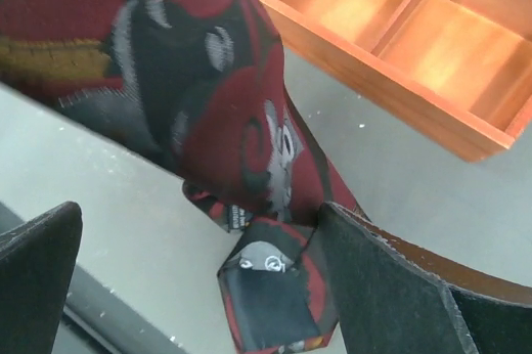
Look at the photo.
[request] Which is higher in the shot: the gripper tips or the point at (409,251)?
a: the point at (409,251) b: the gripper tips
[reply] b
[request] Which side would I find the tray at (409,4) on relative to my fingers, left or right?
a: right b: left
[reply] a
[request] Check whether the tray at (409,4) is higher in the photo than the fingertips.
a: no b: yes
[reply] b
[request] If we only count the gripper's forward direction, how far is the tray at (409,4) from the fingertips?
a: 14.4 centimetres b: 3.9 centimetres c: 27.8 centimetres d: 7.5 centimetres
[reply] a
